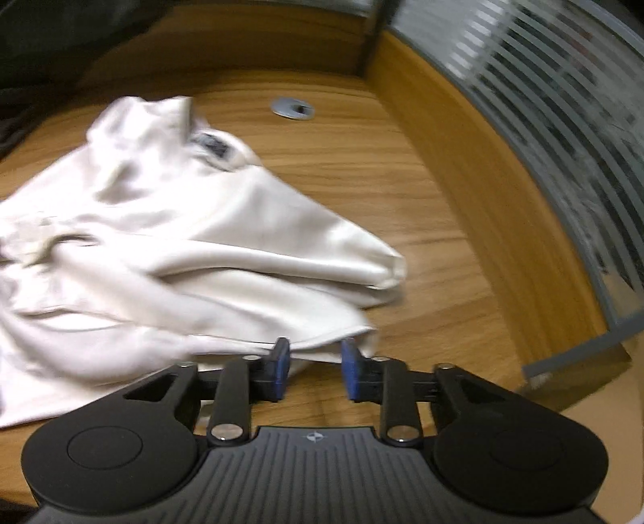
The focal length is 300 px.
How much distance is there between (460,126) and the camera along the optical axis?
0.310m

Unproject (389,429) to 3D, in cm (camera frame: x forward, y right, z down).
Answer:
(5.7, 1.6, 3.4)

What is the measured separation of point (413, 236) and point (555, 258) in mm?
160

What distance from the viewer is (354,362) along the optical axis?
0.329 feet

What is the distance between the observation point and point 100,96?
33.1 cm

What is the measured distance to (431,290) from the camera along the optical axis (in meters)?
0.286

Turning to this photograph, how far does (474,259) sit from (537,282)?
0.085 metres

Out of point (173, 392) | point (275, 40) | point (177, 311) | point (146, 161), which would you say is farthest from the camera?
point (275, 40)

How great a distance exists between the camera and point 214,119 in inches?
13.48

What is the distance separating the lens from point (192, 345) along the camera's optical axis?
0.558 ft

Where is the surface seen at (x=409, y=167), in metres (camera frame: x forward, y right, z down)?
(0.371, 0.126, -0.141)

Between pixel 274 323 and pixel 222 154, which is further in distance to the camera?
pixel 222 154

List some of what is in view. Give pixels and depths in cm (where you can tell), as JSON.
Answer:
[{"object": "round metal cable grommet", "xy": [293, 108]}, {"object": "tabletop", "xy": [362, 181], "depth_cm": 33.7}]

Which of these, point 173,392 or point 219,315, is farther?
point 219,315

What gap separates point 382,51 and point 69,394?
0.600 meters

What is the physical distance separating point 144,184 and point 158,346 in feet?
0.592

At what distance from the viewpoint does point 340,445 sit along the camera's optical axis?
0.175ft

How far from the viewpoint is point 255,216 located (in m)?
0.232
